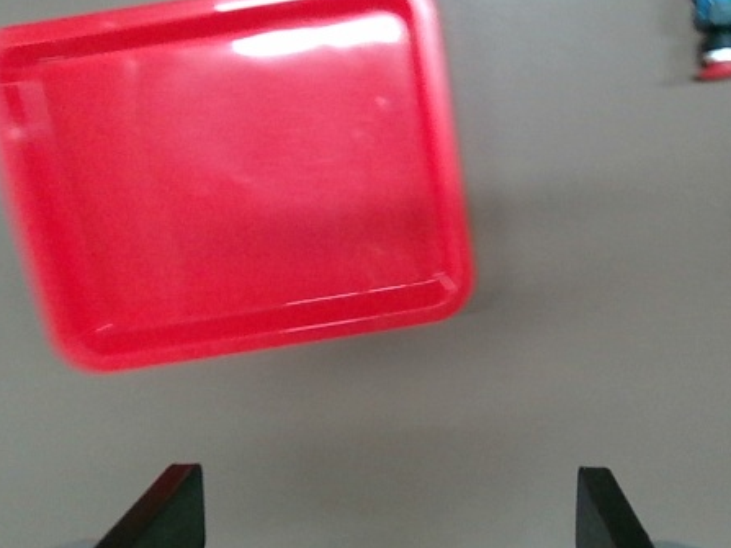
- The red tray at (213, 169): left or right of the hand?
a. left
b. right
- a
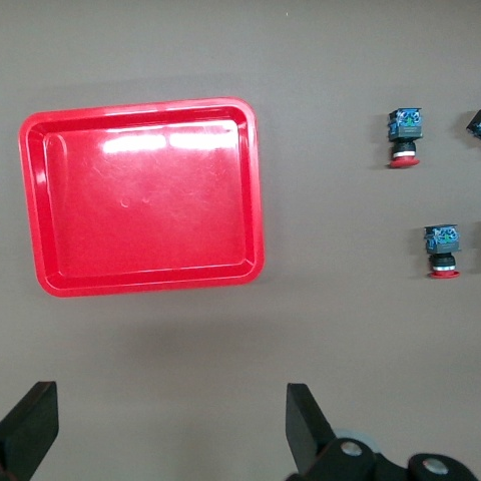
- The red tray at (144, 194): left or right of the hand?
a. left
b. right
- a
